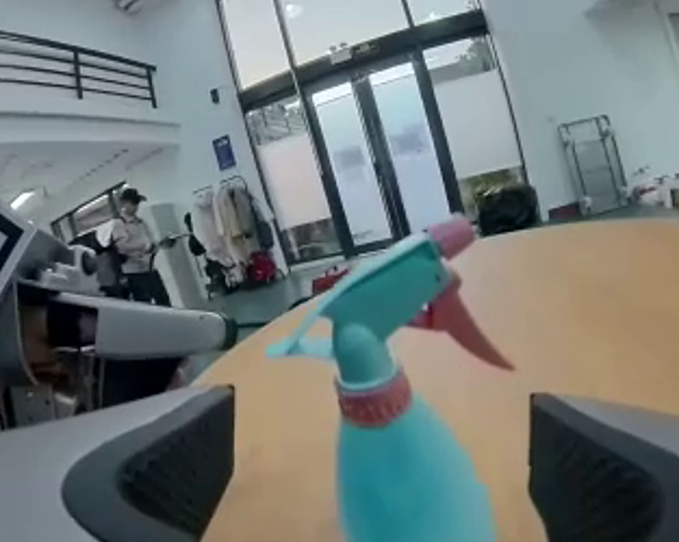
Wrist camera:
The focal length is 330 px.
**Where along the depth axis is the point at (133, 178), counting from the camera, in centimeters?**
Looks like 463.5 cm.

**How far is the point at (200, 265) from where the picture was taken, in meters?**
4.486 m, roughly.

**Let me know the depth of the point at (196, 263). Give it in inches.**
188.7 in, roughly.

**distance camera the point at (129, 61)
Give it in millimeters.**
Approximately 3517 mm.

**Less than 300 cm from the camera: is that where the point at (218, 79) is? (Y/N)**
N

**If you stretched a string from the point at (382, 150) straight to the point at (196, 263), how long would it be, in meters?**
It comes to 3.170 m.

